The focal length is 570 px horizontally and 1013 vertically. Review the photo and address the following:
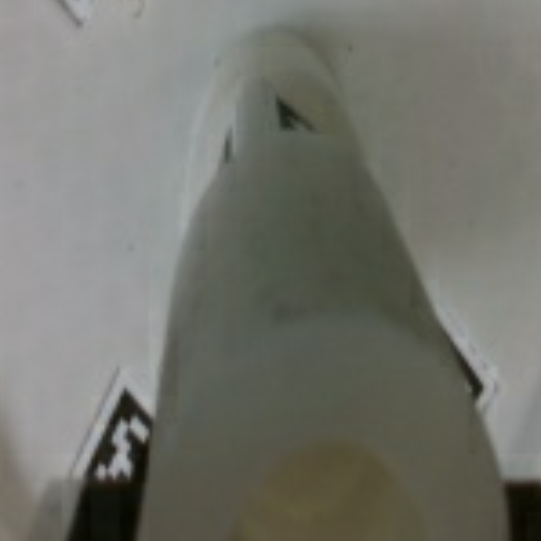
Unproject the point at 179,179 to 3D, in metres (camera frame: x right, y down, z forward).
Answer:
(-0.024, -0.013, 0.149)

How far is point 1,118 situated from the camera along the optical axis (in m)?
0.140

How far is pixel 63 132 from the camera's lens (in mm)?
144

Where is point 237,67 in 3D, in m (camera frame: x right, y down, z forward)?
(-0.008, -0.027, 0.133)

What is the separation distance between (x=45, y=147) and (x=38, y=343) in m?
0.030

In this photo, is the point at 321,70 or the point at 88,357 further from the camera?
the point at 88,357

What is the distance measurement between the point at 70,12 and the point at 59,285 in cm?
4.1

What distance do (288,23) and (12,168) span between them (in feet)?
0.236

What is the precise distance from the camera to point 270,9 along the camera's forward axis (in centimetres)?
13.7

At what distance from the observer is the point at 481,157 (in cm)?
15.0

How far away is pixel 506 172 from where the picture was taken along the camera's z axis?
0.500ft

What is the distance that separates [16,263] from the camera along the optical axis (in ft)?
0.489

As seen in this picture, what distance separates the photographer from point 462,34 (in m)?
0.143

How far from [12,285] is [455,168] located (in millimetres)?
117

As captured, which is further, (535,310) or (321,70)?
(535,310)

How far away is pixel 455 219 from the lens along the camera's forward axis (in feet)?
0.497

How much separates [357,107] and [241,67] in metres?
0.032

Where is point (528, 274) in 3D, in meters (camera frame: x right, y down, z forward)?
(0.072, 0.000, 0.160)

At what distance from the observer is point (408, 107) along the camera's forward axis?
5.71 inches

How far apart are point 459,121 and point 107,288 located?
0.096 m
